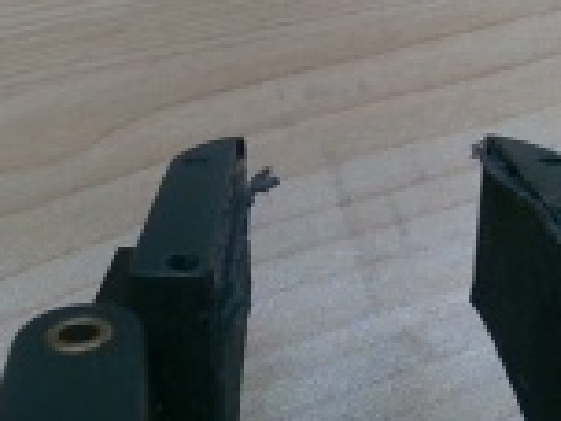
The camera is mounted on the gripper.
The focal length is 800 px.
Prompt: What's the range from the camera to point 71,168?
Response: 15.5 cm

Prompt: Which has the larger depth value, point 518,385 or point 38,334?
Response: Point 518,385

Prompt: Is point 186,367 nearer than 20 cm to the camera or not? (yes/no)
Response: Yes

